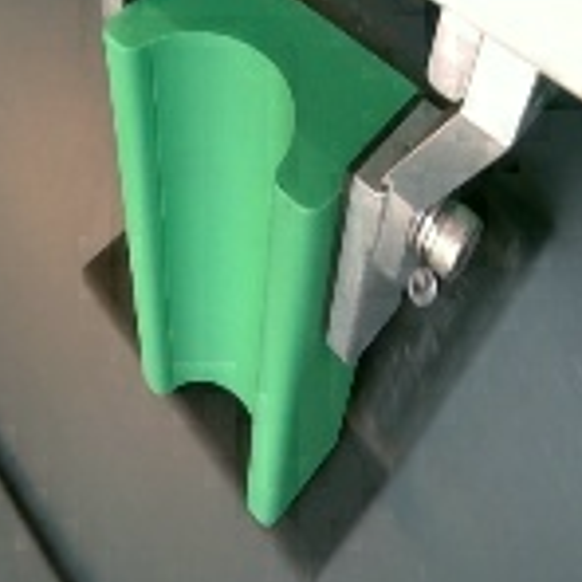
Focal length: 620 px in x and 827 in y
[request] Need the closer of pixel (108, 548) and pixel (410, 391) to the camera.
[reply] pixel (410, 391)
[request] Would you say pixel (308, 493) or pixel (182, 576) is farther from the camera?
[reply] pixel (182, 576)
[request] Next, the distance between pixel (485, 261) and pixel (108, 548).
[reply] 19.4 centimetres
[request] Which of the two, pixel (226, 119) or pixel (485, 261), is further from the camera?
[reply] pixel (485, 261)
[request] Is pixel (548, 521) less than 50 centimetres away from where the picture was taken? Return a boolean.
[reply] true
